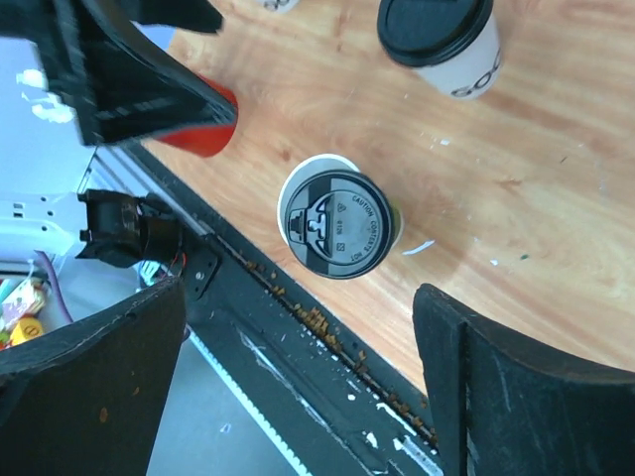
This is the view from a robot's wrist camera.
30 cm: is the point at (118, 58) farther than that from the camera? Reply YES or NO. NO.
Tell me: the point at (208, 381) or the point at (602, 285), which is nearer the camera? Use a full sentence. Looking at the point at (208, 381) and the point at (602, 285), what sits nearer the lens is the point at (602, 285).
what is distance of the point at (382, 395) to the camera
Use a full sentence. The camera sees the point at (382, 395) at a depth of 42.7 cm.
